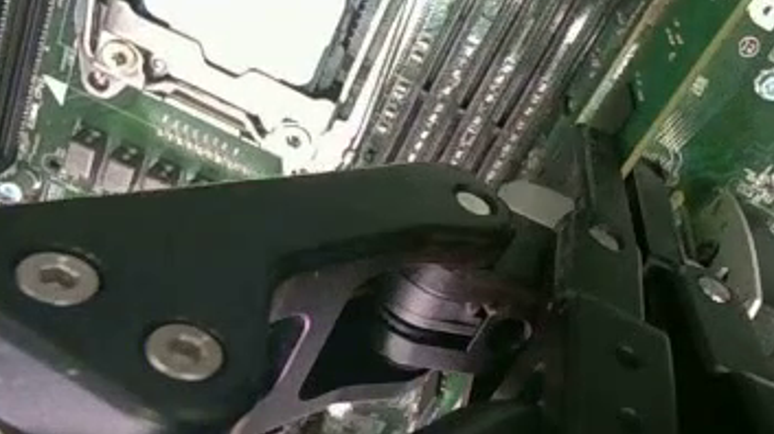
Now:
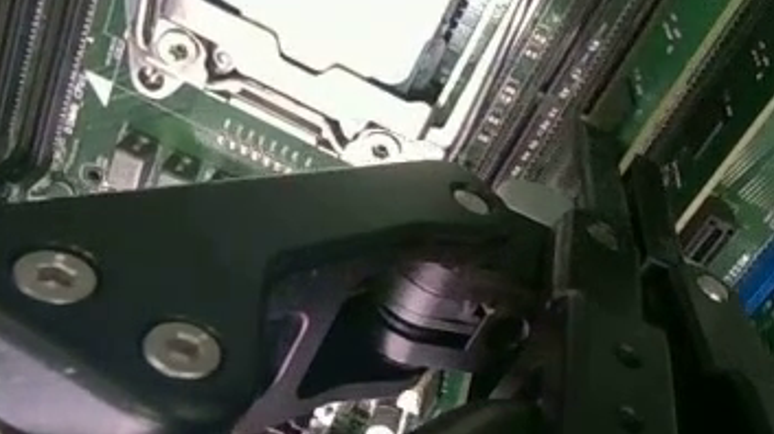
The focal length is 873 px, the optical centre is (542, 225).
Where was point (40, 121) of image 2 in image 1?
[6, 118]
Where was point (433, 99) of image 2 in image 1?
[335, 97]
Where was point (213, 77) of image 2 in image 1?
[150, 80]
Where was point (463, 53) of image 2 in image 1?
[357, 57]
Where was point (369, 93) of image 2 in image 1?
[281, 92]
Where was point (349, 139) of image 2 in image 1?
[268, 131]
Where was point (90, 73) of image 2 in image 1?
[48, 77]
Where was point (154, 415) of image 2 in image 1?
on the gripper
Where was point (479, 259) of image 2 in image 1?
on the gripper
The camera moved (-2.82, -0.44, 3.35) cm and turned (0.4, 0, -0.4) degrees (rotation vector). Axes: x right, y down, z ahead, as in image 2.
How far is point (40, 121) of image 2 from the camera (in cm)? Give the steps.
Match in image 1: (6, 118)
Lens distortion: too large to triangulate
Depth: about 19.2 cm
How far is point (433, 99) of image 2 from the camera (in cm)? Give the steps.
Match in image 1: (335, 97)
Lens distortion: small
With the camera's turn undone = (335, 97) rotated by (-0.4, 0, 0.4) degrees = (336, 102)
Shift in x = 336 - 433 = -97 px
Pixels from centre = 336 - 542 = -206 px
Depth = (focal length * move right - pixels from centre * move ahead) / shift = (873 * (-2.82) - (-206) * 3.35) / (-97) = (-2461.86 - (-690.1)) / (-97) = -1771.76 / (-97) = 18.3 cm
